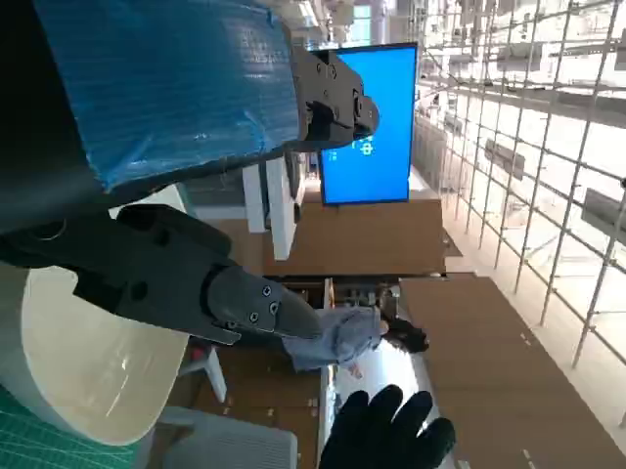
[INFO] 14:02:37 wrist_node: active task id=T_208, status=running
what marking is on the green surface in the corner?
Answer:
a grid of thin lines
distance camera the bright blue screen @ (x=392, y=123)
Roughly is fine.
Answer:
4 ft
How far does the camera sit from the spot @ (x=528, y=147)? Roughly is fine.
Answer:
13 ft
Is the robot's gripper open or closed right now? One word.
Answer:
Open
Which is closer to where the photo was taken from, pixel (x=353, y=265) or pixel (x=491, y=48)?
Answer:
pixel (x=353, y=265)
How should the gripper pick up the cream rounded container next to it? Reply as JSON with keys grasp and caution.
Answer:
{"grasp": "pinch the rim between the two fingers", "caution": "close gently and keep it level in case something is inside"}
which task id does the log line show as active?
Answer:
T_208
